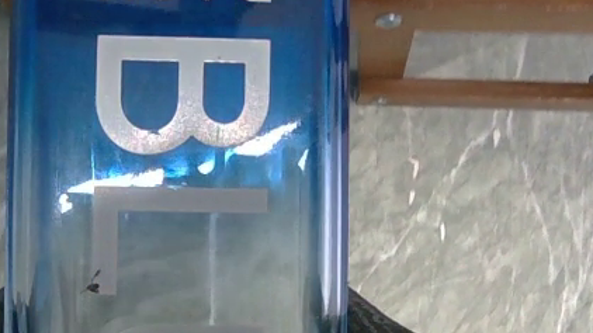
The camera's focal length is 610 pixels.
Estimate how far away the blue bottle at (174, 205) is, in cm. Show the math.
True size ≈ 5.5 cm
Opposite edges: (10, 204), (345, 208)
Size in the image = √((345 - 10)² + (208 - 204)²) = 335 px
Distance from the camera = focal length × true size / size in the image = 610 × 5.5 / 335 = 10.0 cm
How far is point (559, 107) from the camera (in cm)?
25.6
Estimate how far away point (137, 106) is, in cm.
9.9
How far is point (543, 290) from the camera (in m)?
0.381
